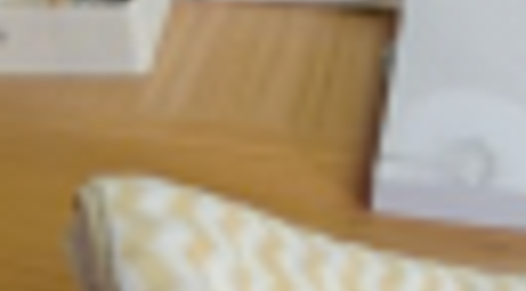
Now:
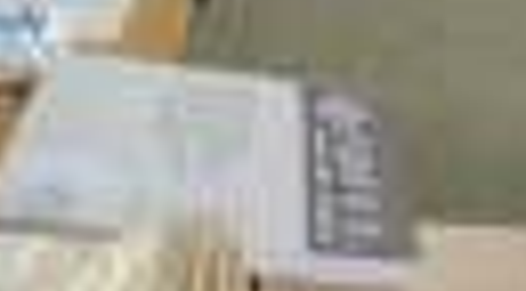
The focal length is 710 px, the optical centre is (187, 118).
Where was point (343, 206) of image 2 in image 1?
out of view
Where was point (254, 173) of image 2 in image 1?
out of view
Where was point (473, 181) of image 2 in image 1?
out of view
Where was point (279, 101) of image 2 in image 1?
out of view
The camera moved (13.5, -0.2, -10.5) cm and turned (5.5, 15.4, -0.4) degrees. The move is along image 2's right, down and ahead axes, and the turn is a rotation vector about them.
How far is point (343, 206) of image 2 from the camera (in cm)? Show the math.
In image 1: out of view, so can't triangulate
Depth ≈ 46.2 cm
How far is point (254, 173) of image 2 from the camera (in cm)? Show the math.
In image 1: out of view, so can't triangulate
Depth ≈ 48.5 cm
